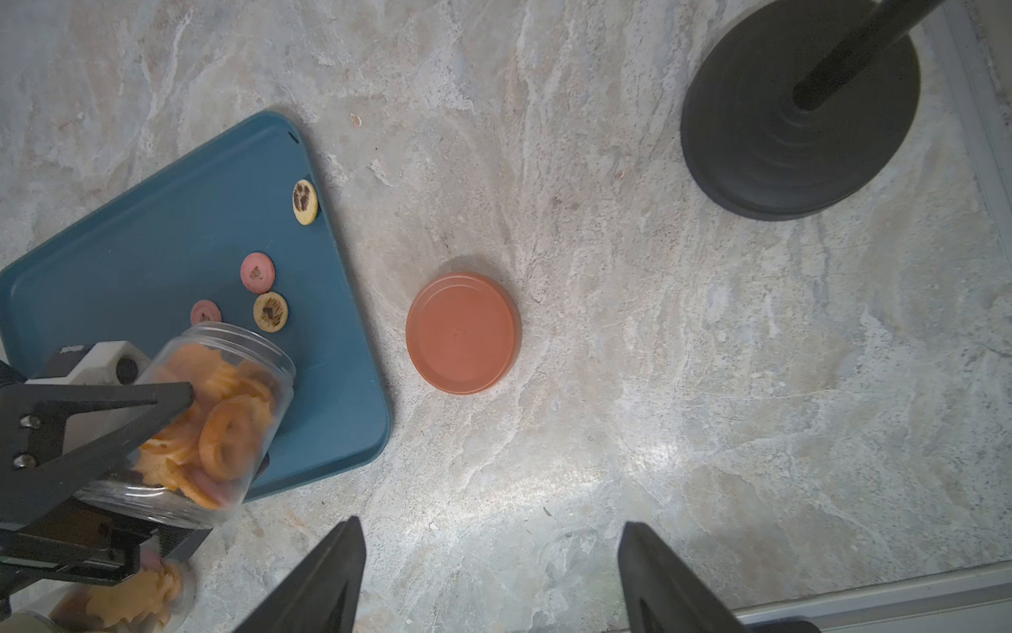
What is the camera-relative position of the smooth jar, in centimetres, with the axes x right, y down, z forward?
(-16.7, 3.1, 24.4)
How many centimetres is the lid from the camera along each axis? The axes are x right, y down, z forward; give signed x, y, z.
(-2.0, -0.1, 25.6)
